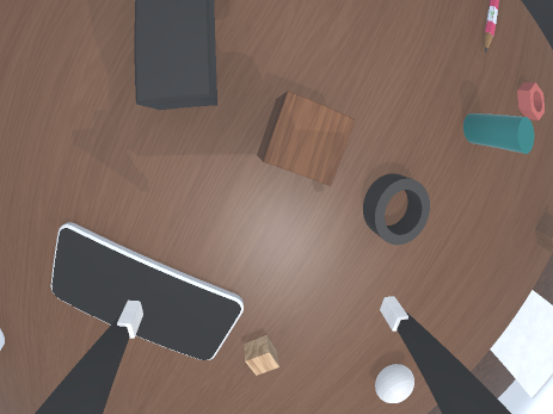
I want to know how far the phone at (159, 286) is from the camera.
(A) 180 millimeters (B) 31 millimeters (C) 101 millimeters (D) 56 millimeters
(A) 180 millimeters
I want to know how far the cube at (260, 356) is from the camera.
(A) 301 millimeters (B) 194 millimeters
(B) 194 millimeters
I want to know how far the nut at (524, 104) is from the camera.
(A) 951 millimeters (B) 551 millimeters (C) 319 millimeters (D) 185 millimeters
(D) 185 millimeters
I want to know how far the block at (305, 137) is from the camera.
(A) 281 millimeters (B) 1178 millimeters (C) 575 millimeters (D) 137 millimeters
(D) 137 millimeters
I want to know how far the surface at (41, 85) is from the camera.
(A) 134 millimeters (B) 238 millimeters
(A) 134 millimeters
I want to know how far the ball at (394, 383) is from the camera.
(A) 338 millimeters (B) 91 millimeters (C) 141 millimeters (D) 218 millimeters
(D) 218 millimeters
